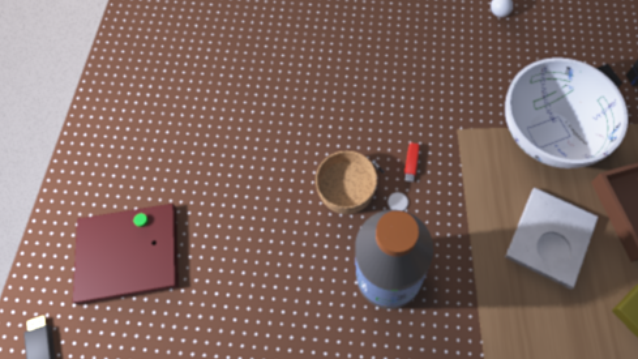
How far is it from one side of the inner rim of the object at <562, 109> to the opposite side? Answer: 0.108m
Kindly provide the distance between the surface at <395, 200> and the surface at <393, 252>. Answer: 0.163m
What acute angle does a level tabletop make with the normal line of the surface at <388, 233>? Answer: 90°
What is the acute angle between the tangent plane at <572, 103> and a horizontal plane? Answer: 41°
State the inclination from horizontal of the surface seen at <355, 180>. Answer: 0°
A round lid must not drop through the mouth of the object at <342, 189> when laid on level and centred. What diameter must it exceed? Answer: 0.056m
